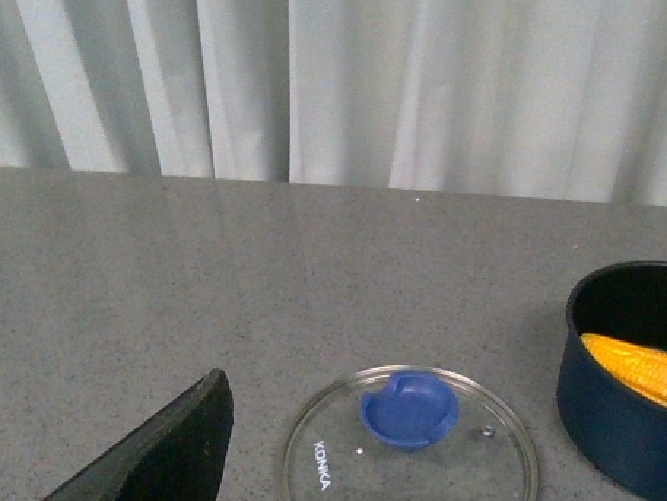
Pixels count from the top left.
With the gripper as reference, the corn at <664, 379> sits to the right.
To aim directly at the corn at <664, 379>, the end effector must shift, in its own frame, down.
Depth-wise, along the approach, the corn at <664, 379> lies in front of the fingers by 22.0 centimeters.
